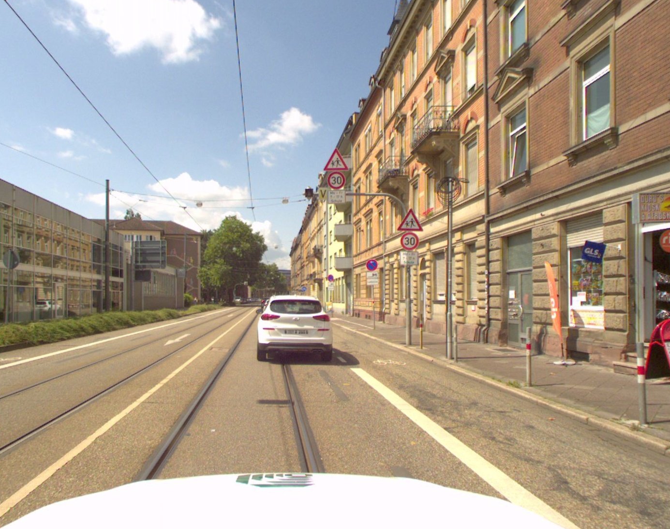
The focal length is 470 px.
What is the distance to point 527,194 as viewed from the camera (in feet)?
45.9

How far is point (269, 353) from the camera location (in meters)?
11.0

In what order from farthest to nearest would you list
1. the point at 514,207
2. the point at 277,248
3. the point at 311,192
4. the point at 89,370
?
the point at 277,248 → the point at 311,192 → the point at 514,207 → the point at 89,370

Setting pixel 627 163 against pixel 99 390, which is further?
pixel 627 163

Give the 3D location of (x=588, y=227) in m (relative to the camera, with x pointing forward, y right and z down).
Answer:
(11.76, 5.63, -0.80)

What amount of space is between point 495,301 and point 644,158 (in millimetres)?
6584

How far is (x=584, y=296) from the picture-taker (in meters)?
11.9

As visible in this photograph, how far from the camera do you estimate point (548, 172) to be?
13.0 m

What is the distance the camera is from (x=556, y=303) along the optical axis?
1158 centimetres

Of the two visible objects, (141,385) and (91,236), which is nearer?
(141,385)

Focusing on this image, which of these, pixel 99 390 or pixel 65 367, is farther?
pixel 65 367

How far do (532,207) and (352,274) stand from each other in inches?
1032

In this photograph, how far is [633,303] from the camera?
10.2 meters

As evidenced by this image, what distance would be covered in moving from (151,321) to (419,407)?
2555 centimetres

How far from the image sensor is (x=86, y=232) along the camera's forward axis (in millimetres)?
31186

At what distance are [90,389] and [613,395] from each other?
326 inches

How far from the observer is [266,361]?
1106 cm

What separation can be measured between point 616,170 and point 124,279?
3830 cm

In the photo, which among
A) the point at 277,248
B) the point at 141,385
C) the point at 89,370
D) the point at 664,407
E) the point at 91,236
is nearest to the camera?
the point at 664,407

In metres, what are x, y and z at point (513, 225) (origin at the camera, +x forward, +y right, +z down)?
(14.43, 4.96, -1.06)

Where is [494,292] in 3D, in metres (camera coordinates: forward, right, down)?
(15.51, 4.82, 0.91)

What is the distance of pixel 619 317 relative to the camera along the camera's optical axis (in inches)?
407

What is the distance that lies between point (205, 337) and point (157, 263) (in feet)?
87.1
